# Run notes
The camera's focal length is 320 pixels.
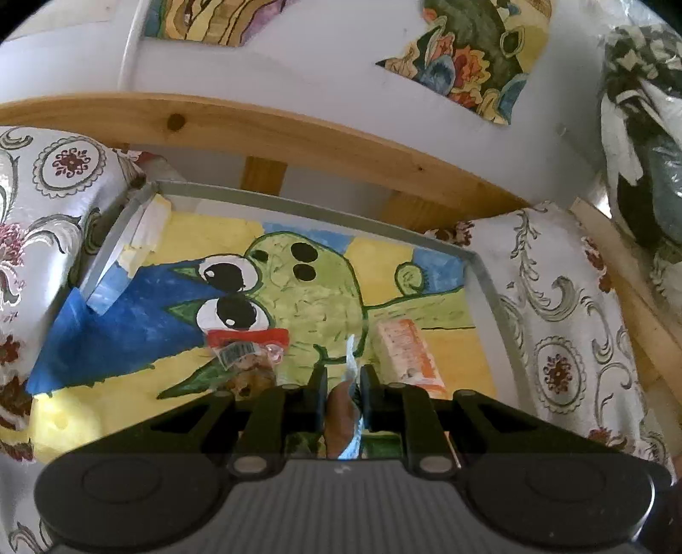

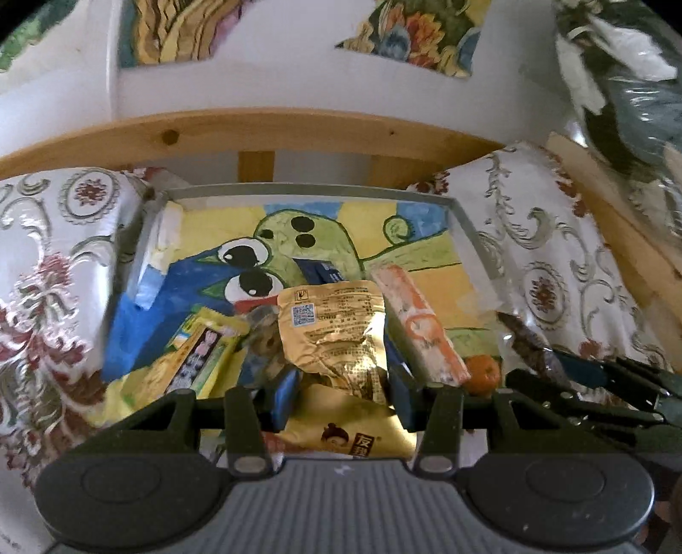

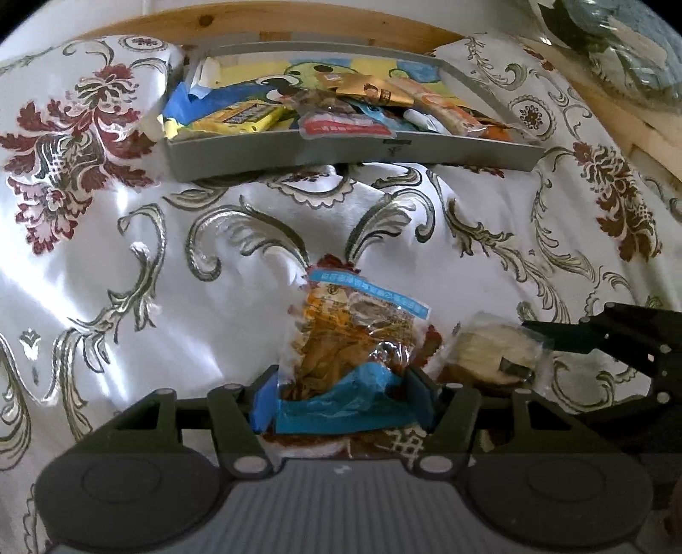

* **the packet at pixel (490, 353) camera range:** 151 millimetres
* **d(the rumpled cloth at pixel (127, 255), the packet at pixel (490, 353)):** 203 millimetres
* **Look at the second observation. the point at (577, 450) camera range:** 52 millimetres
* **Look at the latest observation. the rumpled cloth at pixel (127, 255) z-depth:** 144 millimetres
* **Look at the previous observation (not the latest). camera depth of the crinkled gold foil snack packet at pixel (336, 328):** 146 millimetres
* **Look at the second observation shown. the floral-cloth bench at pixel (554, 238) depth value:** 309 millimetres
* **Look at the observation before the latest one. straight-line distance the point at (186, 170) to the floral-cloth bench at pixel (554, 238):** 446 millimetres
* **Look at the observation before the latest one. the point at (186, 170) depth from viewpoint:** 325 millimetres
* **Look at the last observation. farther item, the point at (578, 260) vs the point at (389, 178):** the point at (578, 260)
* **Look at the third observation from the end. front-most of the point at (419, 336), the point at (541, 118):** the point at (419, 336)
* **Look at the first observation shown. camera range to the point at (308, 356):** 225 millimetres
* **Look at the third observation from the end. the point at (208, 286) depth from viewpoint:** 231 millimetres
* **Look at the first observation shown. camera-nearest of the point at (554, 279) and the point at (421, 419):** the point at (421, 419)
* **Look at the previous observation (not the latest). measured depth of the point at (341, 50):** 334 millimetres
